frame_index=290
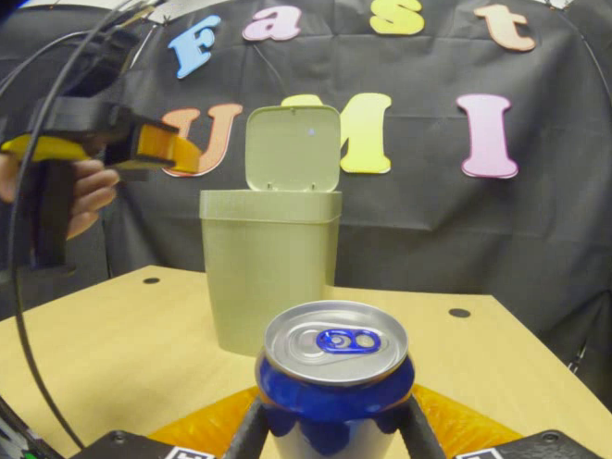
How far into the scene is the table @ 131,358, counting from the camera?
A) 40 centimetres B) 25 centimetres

A

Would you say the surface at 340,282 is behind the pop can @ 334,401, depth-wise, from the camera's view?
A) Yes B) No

A

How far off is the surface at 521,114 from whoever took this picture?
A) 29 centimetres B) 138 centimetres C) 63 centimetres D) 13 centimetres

C

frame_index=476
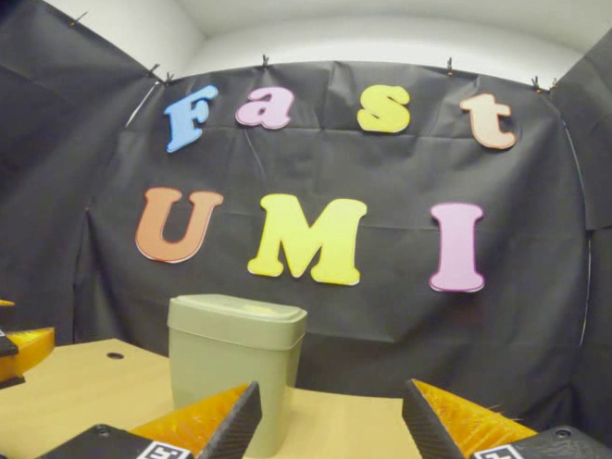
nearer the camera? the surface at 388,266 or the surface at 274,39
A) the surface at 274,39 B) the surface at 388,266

B

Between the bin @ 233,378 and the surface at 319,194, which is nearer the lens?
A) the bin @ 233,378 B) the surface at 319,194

A

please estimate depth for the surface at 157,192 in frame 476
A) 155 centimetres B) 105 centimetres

B

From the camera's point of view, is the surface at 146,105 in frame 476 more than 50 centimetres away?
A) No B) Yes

B

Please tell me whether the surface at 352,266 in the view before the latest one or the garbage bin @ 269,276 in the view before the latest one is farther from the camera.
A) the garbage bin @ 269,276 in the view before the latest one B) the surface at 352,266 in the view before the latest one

B

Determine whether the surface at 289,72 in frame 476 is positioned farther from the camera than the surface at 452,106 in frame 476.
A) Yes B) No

A

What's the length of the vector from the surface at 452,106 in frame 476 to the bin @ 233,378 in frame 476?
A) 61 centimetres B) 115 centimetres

B

